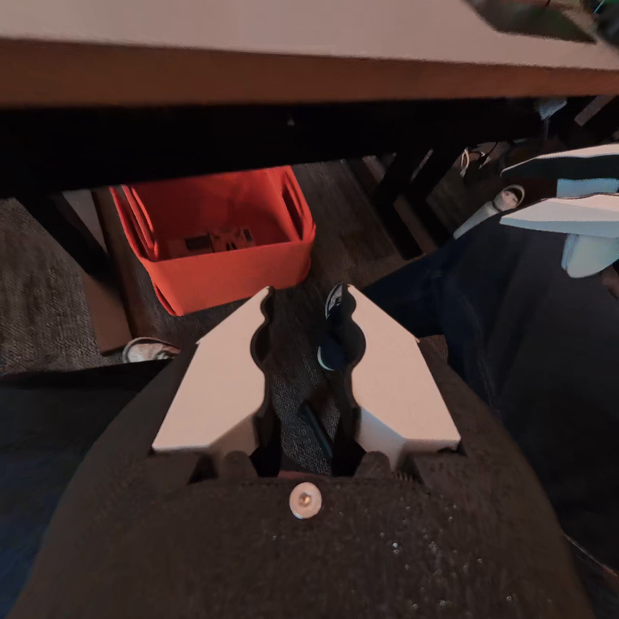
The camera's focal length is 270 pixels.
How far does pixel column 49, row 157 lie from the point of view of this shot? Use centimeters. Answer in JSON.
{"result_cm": 22}
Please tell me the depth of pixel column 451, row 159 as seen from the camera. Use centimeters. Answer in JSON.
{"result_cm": 104}
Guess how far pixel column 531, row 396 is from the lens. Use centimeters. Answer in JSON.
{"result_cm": 29}
